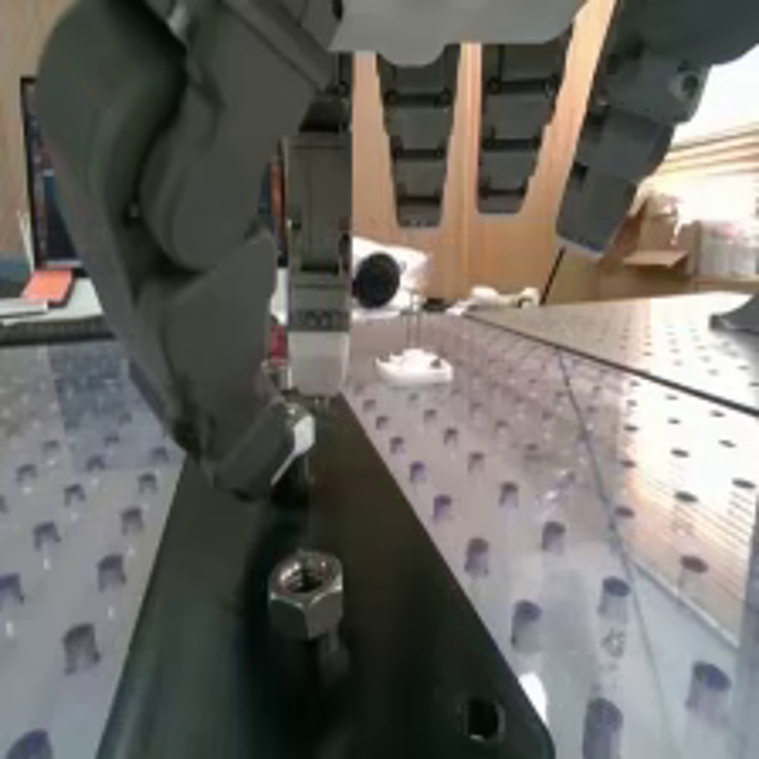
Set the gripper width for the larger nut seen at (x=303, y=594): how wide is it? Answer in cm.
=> I'd say 1.2 centimeters.
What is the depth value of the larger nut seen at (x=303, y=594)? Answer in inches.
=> Depth: 3.1 inches.
